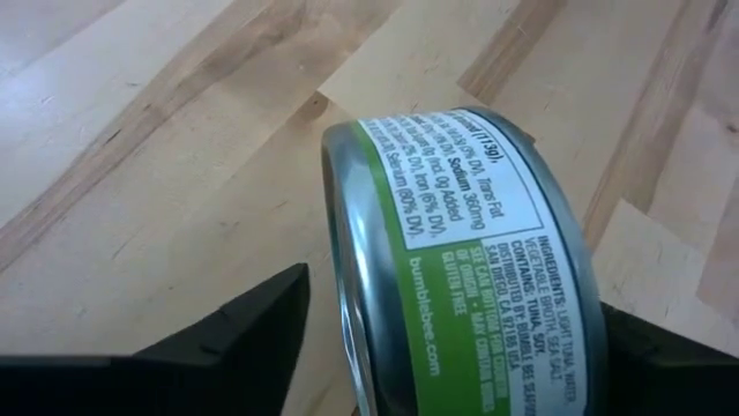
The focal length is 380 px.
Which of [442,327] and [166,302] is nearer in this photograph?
[442,327]

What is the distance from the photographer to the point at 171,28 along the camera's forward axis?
15.5 cm

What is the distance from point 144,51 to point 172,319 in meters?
0.11

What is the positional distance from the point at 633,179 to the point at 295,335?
0.531 ft

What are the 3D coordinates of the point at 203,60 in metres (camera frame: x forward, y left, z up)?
(0.153, 0.070, 0.062)

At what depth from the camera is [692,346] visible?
0.200ft

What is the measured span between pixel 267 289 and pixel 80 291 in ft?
0.26

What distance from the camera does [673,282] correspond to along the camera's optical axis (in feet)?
0.50

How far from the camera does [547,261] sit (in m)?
0.06

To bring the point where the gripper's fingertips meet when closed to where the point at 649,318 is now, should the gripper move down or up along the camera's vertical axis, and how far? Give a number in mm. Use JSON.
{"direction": "down", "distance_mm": 23}

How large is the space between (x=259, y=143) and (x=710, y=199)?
20.1cm

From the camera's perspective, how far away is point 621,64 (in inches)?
7.42

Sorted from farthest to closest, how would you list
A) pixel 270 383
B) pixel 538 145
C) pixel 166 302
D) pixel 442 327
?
pixel 538 145 > pixel 166 302 > pixel 270 383 > pixel 442 327

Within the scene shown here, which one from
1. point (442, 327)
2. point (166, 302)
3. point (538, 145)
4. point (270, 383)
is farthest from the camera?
point (538, 145)

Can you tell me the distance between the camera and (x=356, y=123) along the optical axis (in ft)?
0.25

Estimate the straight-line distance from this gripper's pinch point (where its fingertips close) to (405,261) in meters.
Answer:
0.06

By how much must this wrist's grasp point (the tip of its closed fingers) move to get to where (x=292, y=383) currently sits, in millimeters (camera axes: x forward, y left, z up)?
(11, 36, -36)

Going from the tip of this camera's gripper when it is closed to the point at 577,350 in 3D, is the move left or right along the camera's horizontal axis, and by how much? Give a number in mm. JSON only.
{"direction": "right", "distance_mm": 20}

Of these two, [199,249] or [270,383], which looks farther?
[199,249]

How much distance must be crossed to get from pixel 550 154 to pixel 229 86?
0.457 ft

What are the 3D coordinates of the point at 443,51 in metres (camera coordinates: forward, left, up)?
(0.173, -0.033, 0.075)

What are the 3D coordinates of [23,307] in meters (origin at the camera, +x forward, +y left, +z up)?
(0.115, 0.109, -0.030)

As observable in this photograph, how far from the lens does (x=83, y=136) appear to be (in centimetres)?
13.5

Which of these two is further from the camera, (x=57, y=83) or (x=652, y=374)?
(x=57, y=83)

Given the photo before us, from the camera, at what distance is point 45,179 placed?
5.06 inches

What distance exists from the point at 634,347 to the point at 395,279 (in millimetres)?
42

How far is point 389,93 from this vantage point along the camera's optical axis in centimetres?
16.1
